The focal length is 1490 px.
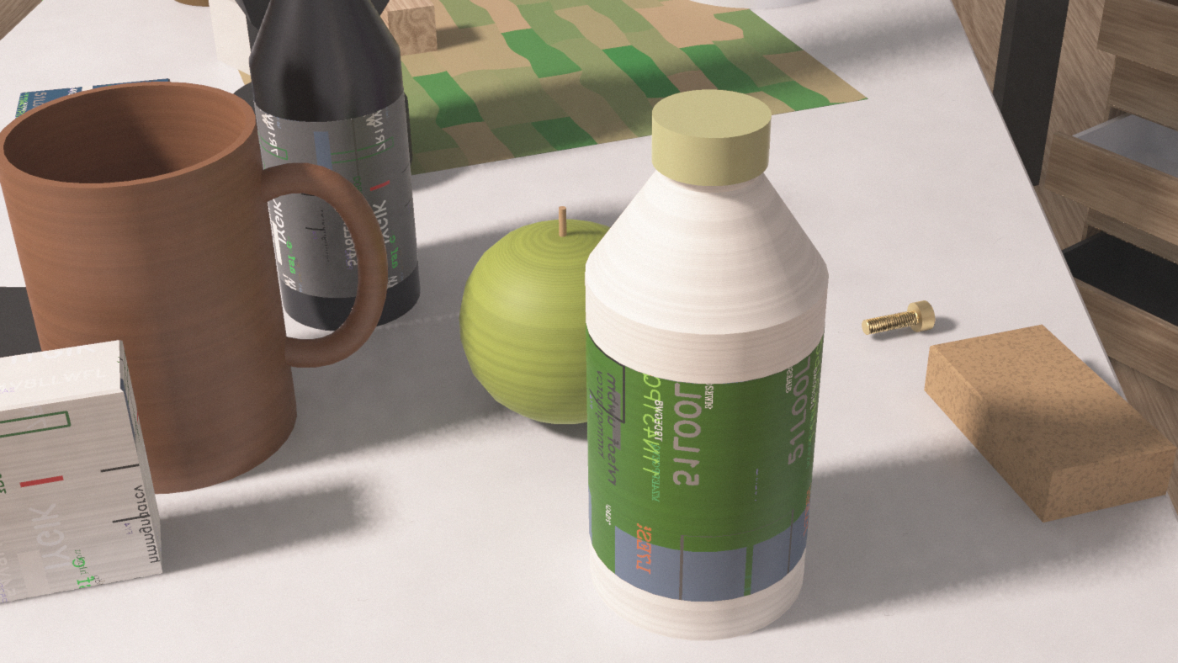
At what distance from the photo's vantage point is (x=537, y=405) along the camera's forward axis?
1.610 ft

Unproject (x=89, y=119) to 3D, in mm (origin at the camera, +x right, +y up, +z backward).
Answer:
(-164, 70, -491)

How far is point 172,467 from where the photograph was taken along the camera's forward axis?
482mm

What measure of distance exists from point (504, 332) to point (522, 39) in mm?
382

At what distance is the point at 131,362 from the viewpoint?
46.0 cm

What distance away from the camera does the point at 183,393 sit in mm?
469

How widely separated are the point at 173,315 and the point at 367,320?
69mm

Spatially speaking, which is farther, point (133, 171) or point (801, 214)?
point (801, 214)

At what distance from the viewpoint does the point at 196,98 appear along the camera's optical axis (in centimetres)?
49.2

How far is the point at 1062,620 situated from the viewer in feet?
1.417

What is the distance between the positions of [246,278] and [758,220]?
177mm

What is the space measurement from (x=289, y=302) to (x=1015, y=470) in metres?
0.277

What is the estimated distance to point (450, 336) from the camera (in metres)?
0.567

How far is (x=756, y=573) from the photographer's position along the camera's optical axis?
41.7cm

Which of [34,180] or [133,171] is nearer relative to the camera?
[34,180]

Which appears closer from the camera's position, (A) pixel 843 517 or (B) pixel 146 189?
(B) pixel 146 189

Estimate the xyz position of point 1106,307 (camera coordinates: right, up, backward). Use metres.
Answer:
(0.680, 0.031, -1.957)
